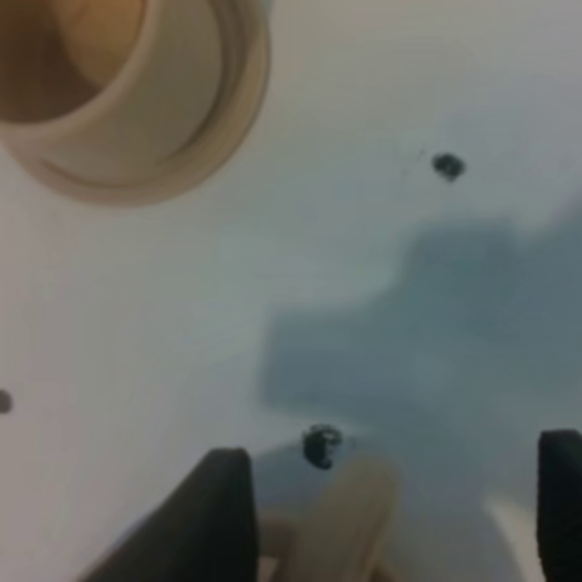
the handle at (350, 508) sideways distance from gripper (meters; count right as positive) ... -0.005
approach-axis distance from the fingertips to the handle at (350, 508) (meters) ... 0.042
Fingers up or down in cam image for the handle at (350, 508) ... down
